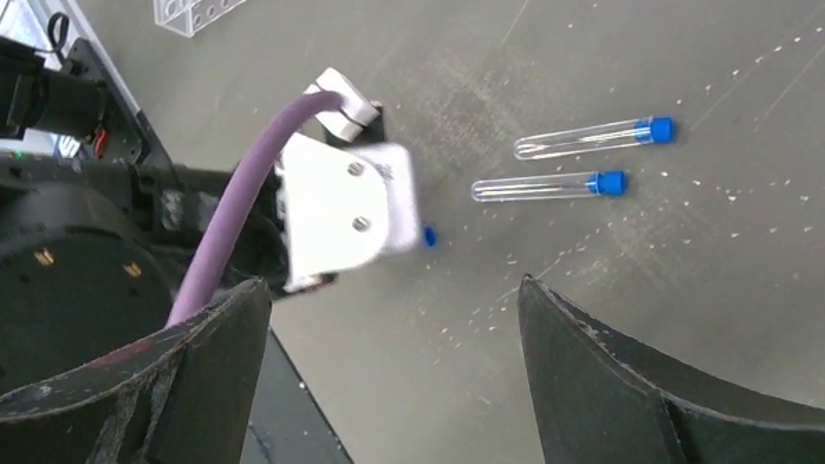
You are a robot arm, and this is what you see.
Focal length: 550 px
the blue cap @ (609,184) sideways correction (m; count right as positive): 0.110
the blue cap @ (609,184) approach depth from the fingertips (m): 0.115
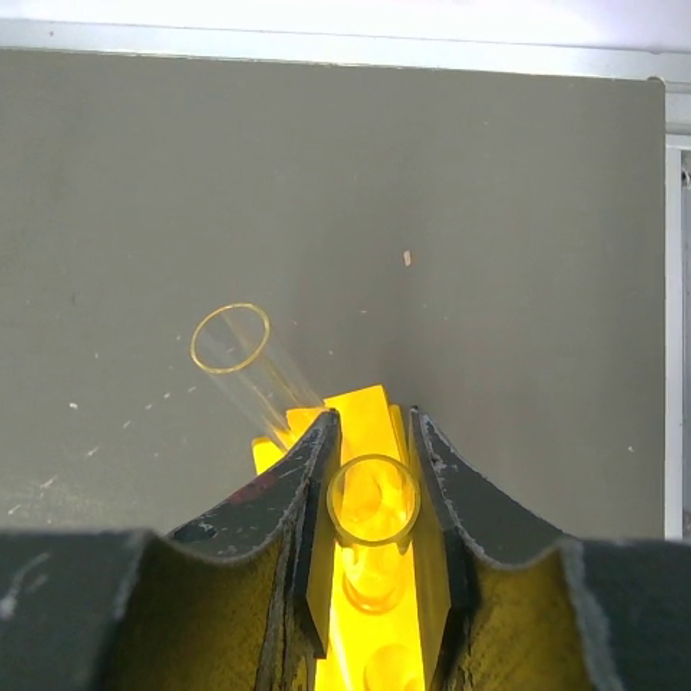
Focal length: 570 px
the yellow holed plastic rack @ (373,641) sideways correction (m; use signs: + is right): -0.002
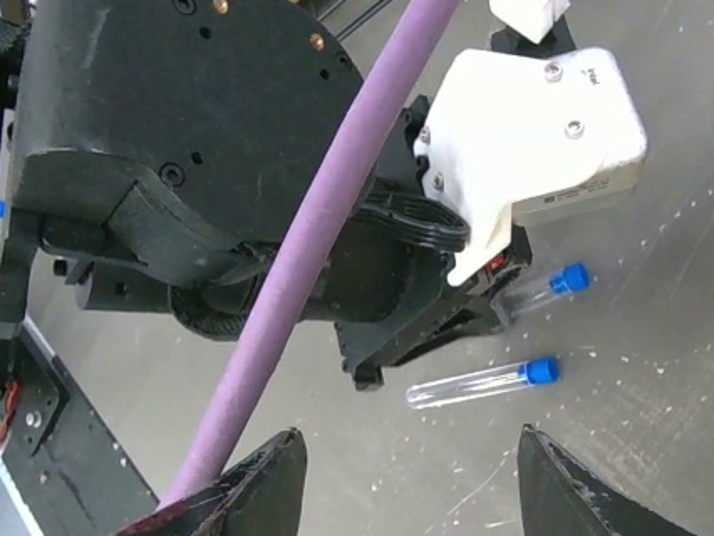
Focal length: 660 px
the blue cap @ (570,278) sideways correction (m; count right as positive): 0.075
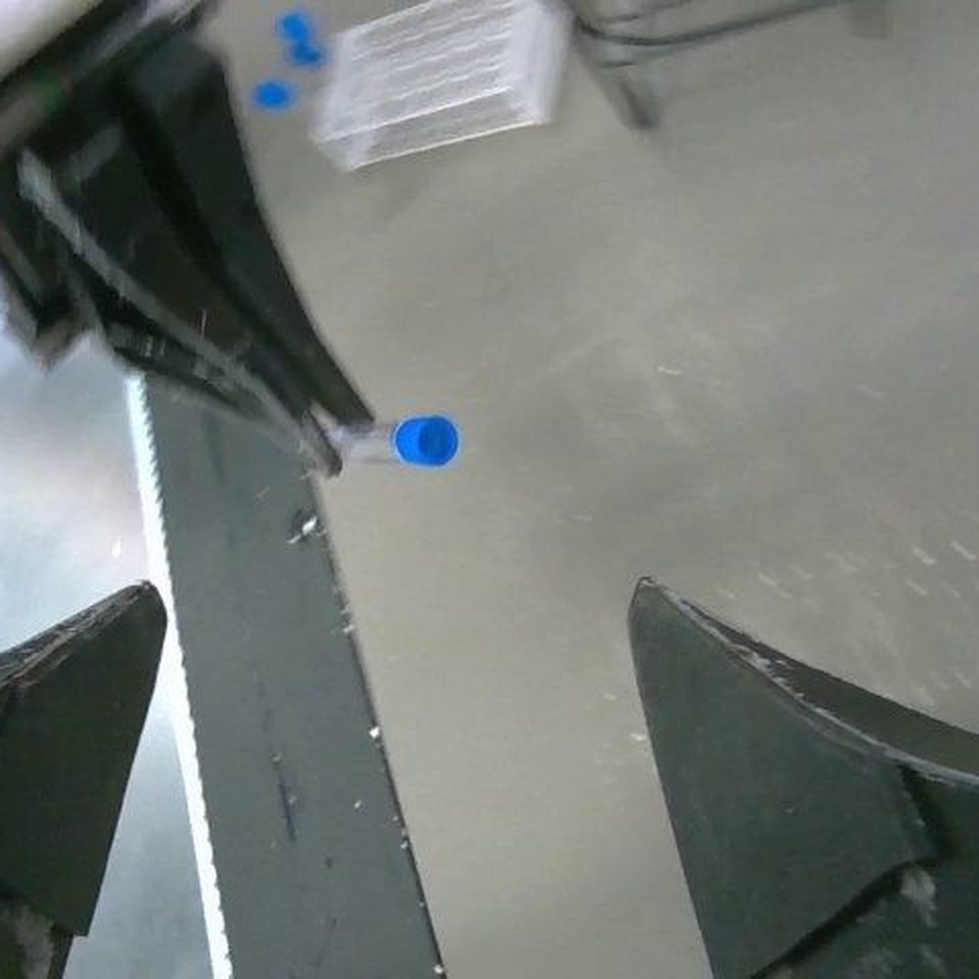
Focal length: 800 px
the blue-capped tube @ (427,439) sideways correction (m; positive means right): 0.007
